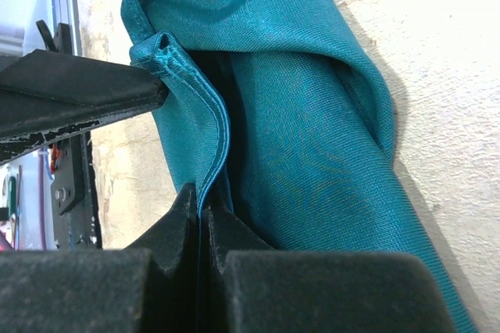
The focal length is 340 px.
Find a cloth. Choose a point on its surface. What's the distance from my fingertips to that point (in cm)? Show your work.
Where the fingertips would meet: at (200, 189), depth ~ 15.0 cm
Cloth: at (274, 116), depth ~ 10.9 cm
Forward = object depth - fingertip depth = 10.9 - 15.0 = -4.1 cm
Right of the fingertips ~ 2.4 cm
Down from the fingertips ~ -2.7 cm
Total distance = sqrt(forward**2 + right**2 + down**2) = sqrt((-4.1)**2 + 2.4**2 + (-2.7)**2) = 5.5 cm
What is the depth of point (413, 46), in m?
0.09
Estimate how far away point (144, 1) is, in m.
0.13
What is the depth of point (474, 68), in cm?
7.6
